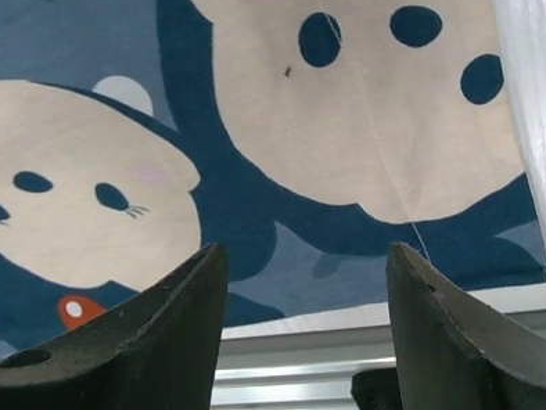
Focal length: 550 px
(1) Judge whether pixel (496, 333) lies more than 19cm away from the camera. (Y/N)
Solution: N
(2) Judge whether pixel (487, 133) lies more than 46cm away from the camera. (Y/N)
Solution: N
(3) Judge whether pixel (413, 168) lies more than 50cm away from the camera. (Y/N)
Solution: N
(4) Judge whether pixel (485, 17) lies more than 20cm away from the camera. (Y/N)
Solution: N
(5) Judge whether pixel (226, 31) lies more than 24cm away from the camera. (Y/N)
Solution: N
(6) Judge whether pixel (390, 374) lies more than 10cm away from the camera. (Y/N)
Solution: Y
